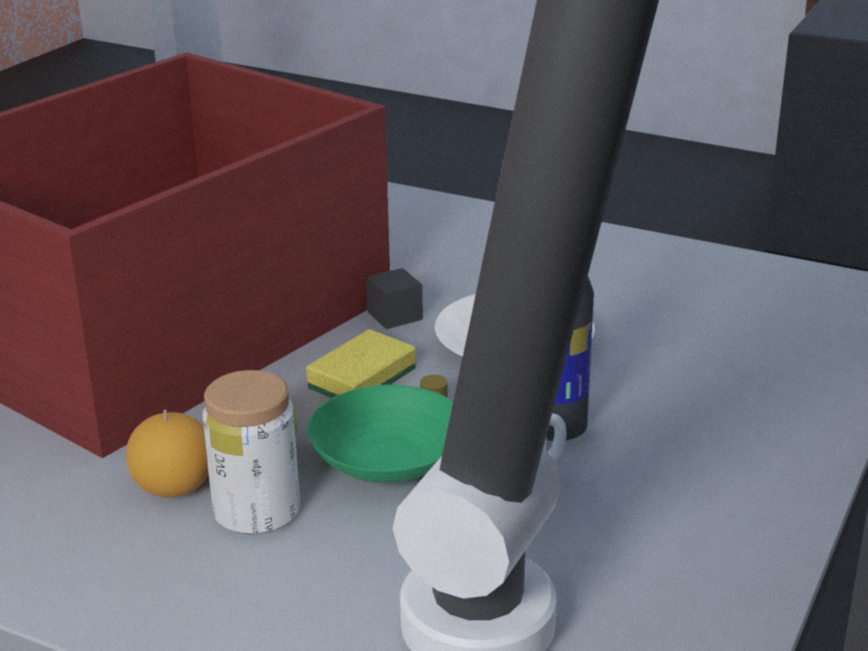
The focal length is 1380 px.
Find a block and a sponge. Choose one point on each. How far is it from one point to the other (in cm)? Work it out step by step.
Block: pixel (394, 298), depth ≈ 143.6 cm
Sponge: pixel (361, 364), depth ≈ 133.4 cm
Offset in the image plane ≈ 7.2 cm
Depth offset = 143.6 - 133.4 = 10.2 cm
Straight-line distance = sqrt(offset in the image plane^2 + depth offset^2) = sqrt(7.2^2 + 10.2^2) = 12.5 cm
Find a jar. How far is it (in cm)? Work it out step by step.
Position in the image: (251, 452)
Opposite edges: (243, 370), (260, 533)
Apparent size = sqrt((260 - 243)^2 + (533 - 370)^2) = 164 px
Physical size ≈ 13.5 cm
Distance = focal length * physical size / apparent size = 1380 * 13.5 / 164 = 113.6 cm
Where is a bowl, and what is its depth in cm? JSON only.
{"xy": [381, 431], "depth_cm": 126.7}
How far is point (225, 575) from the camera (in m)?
1.095
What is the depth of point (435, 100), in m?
3.931
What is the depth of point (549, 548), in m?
1.121
